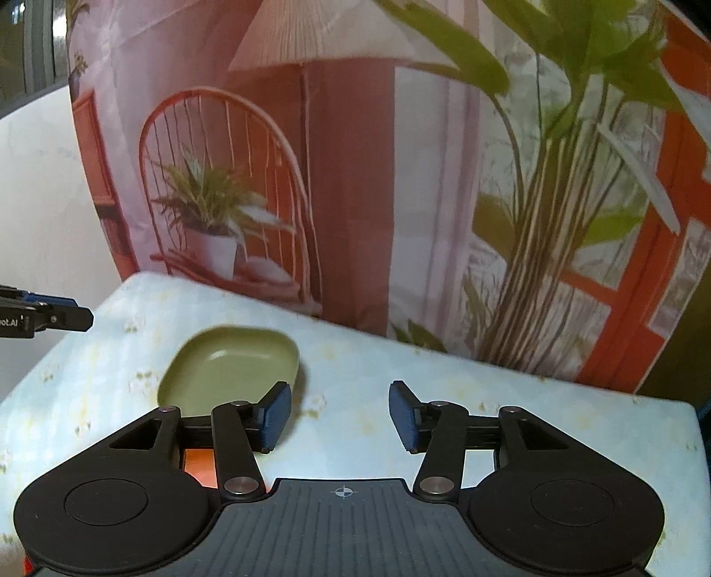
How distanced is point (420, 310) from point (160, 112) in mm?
526

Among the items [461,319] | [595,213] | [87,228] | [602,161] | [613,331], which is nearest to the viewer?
[602,161]

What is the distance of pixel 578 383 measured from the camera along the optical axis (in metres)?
0.346

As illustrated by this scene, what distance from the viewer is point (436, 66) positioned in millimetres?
246

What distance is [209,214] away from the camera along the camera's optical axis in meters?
0.510

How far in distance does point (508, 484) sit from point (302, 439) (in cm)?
26.9

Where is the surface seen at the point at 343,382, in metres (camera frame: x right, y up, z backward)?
(0.003, -0.078, -0.352)

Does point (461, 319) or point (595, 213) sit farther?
point (461, 319)

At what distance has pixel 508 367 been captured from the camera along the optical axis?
0.409 metres

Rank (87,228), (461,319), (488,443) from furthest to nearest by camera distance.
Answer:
(87,228) > (461,319) > (488,443)

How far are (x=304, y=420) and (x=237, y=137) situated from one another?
37.2 centimetres

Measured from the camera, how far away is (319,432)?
30.4 centimetres

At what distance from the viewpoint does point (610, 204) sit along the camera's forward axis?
0.234 meters

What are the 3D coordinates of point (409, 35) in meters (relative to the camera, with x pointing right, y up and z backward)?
(0.068, 0.267, -0.234)

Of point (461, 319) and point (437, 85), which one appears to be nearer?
point (437, 85)

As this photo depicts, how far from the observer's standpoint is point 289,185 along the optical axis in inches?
16.09

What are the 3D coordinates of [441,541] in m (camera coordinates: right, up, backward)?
(0.016, -0.037, -0.042)

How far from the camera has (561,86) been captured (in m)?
0.198

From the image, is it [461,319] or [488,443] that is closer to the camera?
[488,443]

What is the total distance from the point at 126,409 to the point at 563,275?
516mm

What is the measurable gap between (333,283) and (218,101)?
1.042 ft

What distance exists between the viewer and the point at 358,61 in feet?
0.896

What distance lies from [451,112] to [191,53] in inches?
14.69
